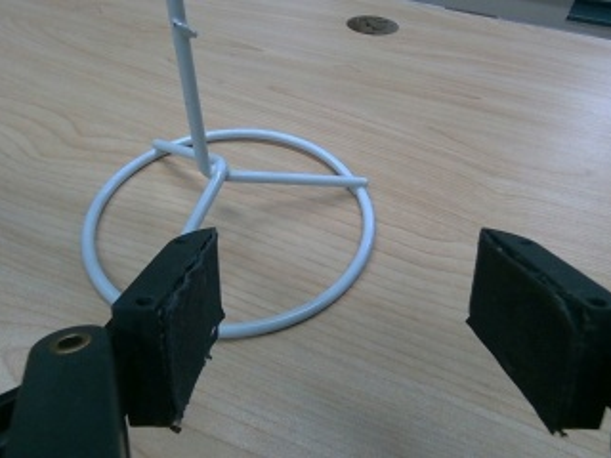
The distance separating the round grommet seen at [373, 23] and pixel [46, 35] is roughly 28 cm.
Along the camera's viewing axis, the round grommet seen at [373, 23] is 39 cm out.
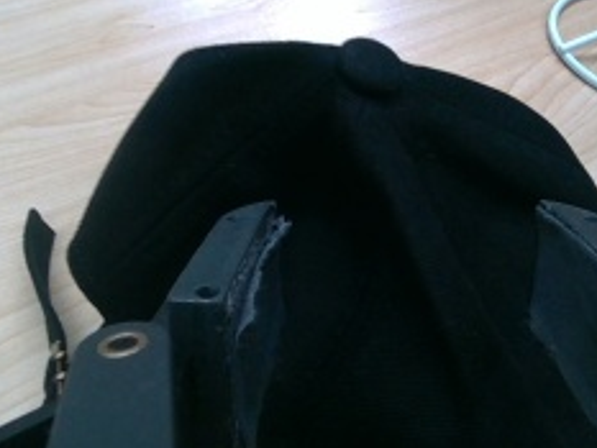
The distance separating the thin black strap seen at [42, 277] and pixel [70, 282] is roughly 1 cm.
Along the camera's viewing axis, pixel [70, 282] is 23 cm out.
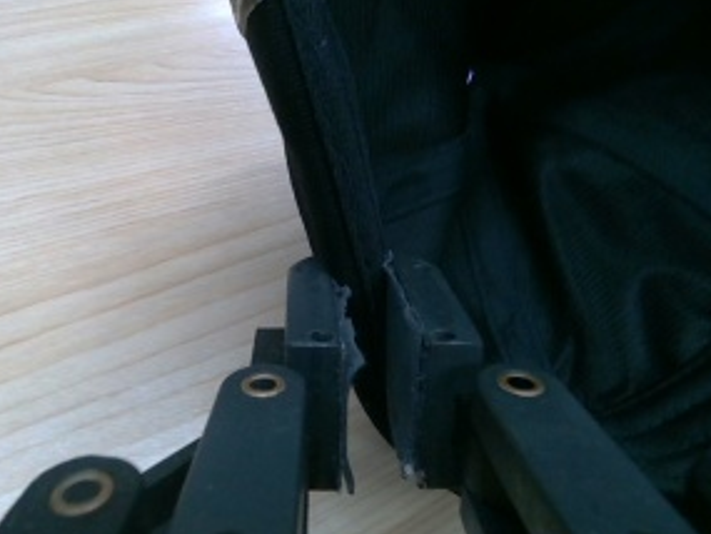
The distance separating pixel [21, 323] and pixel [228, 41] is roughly 16 cm.
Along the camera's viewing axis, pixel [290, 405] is 7 cm out.
